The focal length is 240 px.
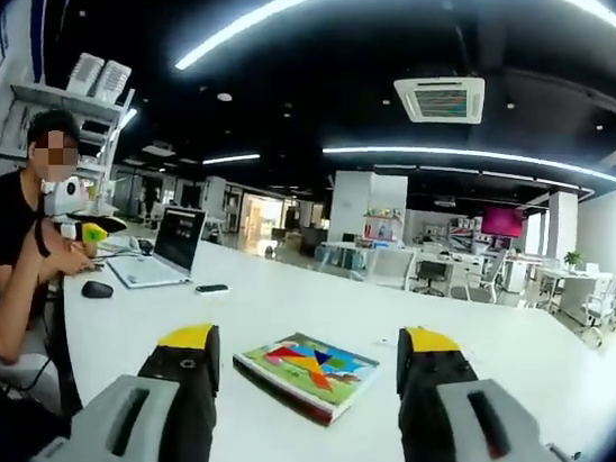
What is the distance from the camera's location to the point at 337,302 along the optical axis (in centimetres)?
83.0

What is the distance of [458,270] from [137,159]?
6.51 metres

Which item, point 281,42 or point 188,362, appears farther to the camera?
point 281,42

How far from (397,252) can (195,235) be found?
1774mm

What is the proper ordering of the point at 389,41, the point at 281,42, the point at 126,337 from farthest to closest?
the point at 281,42 > the point at 389,41 > the point at 126,337

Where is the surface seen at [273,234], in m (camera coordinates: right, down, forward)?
(-0.696, 0.071, 4.798)

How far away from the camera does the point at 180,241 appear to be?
2.697 ft

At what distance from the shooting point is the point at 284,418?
0.25 meters

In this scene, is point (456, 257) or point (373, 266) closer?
point (373, 266)

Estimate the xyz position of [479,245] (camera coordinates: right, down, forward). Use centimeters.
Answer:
(276.9, 27.2, 311.5)

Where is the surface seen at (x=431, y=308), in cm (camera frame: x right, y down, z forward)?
(48.2, 31.0, 81.1)

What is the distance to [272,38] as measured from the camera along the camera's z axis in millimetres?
1626

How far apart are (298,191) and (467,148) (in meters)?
3.30

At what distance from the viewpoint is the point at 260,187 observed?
4.84 m

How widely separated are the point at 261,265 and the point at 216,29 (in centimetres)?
213.4

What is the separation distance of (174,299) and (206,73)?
8.819 ft

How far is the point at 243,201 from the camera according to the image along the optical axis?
4.90 meters

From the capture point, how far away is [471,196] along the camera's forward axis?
12.958ft

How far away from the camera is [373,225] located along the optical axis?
154.31 inches

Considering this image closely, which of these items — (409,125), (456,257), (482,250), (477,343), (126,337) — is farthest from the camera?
(482,250)

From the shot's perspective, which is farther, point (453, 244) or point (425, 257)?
point (453, 244)

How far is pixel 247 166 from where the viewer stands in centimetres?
460.8

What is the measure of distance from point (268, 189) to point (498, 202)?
483.5cm
